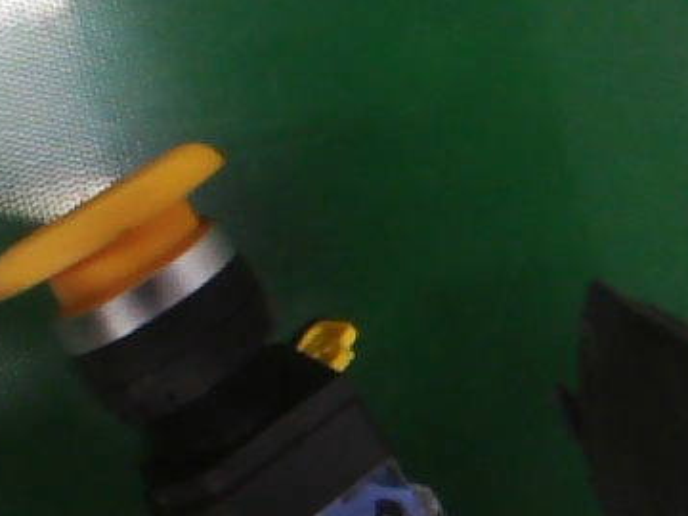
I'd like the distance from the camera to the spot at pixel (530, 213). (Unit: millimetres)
183 millimetres
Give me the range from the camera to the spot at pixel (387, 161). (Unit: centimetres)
17.3 centimetres
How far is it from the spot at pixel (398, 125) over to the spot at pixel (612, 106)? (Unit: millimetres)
45 millimetres
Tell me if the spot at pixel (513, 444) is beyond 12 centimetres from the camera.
yes
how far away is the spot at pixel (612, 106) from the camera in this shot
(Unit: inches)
7.4 inches
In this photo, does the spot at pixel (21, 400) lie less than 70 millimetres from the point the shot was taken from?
no
